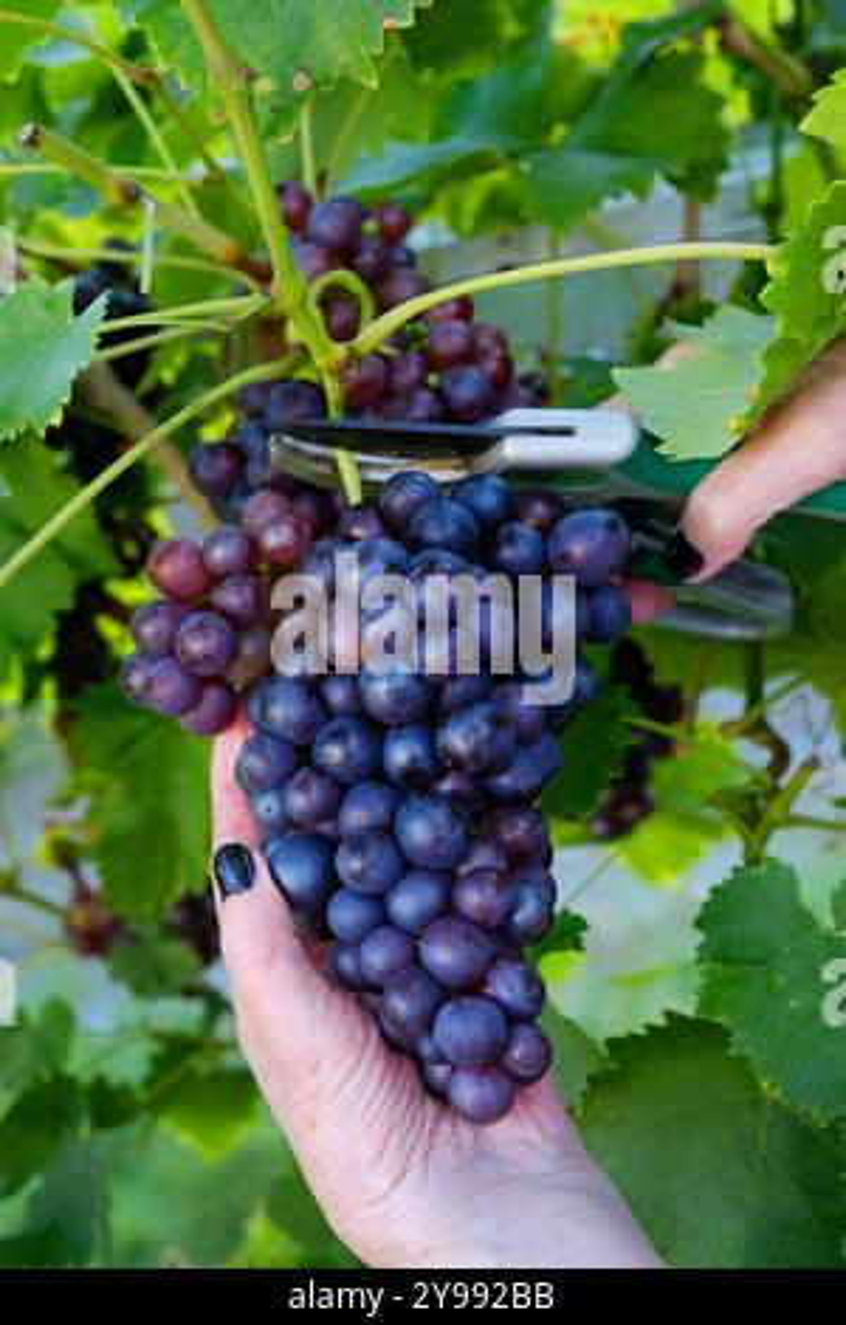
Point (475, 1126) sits 66.2cm from the camera.
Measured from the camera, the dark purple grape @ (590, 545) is 67.7cm away.
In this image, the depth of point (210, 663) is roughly 69.8cm.
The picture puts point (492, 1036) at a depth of 63.7cm.
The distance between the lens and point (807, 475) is 68.0cm.
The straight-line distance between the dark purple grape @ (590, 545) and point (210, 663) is 10.7cm.
